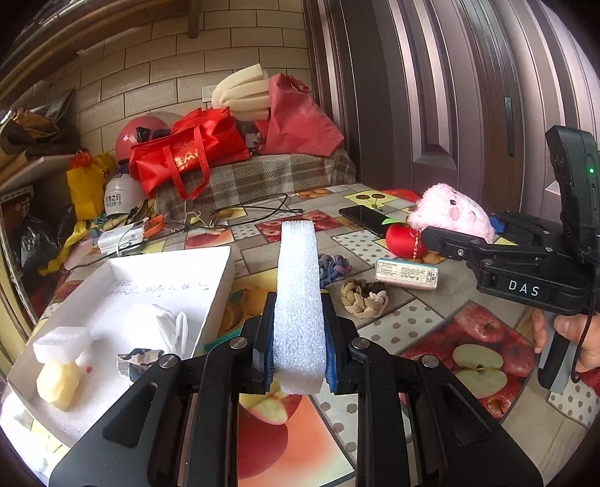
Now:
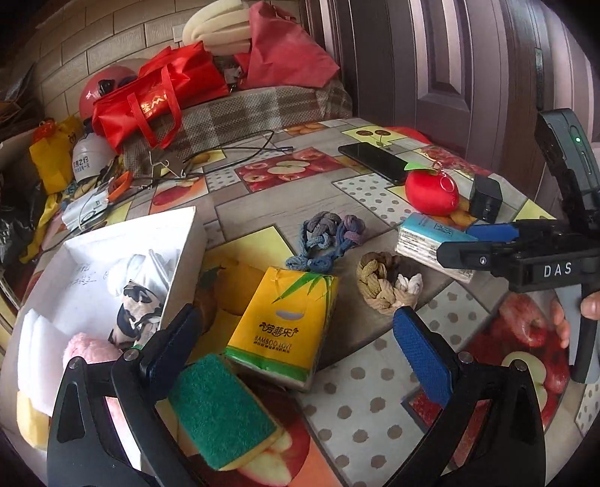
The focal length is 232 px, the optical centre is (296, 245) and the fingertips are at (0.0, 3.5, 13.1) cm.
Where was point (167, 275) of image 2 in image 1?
[206, 293]
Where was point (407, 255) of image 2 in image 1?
[377, 281]
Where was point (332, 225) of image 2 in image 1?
[326, 263]
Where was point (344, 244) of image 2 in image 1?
[333, 274]
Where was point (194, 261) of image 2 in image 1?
[228, 285]
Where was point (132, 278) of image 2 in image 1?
[174, 294]
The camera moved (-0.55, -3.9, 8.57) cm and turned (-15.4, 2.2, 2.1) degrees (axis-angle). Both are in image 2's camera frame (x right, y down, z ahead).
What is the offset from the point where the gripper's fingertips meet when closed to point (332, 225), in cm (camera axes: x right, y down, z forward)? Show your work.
Match in image 1: (326, 263)
Lens distortion: small
Corrected for the turn = (326, 263) rotated by (15.4, -2.2, -2.1) degrees = (317, 199)
Disparity in y = 199 - 225 = -26 px
Pixels from centre = 199 - 245 = -46 px
Depth = (focal length * move down - pixels from centre * move ahead) / disparity = (232 * (-3.9) - (-46) * 8.57) / (-26) = (-904.8 - (-394.22)) / (-26) = -510.58 / (-26) = 19.6 cm
Right of the camera = (x - centre x) * depth / focal length = (332 - 296) * 19.6 / 232 = 3.0 cm
Down from the camera = (y - centre y) * depth / focal length = (225 - 245) * 19.6 / 232 = -1.7 cm
From the fingertips = (right, down, depth) - fingertips = (3.0, -1.7, 19.6) - (0.0, 3.5, 13.1) = (3.0, -5.2, 6.5) cm
Would the fingertips close on that exact spot? no
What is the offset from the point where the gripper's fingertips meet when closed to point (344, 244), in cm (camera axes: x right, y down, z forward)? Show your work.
Match in image 1: (333, 274)
Lens distortion: small
Corrected for the turn = (333, 274) rotated by (15.4, -2.2, -2.1) degrees = (324, 210)
Disparity in y = 210 - 244 = -34 px
Pixels from centre = 210 - 245 = -35 px
Depth = (focal length * move down - pixels from centre * move ahead) / disparity = (232 * (-3.9) - (-35) * 8.57) / (-34) = (-904.8 - (-299.95)) / (-34) = -604.85 / (-34) = 17.8 cm
Right of the camera = (x - centre x) * depth / focal length = (344 - 296) * 17.8 / 232 = 3.7 cm
Down from the camera = (y - centre y) * depth / focal length = (244 - 245) * 17.8 / 232 = -0.1 cm
From the fingertips = (right, down, depth) - fingertips = (3.7, -0.1, 17.8) - (0.0, 3.5, 13.1) = (3.7, -3.6, 4.7) cm
Would the fingertips close on that exact spot? no
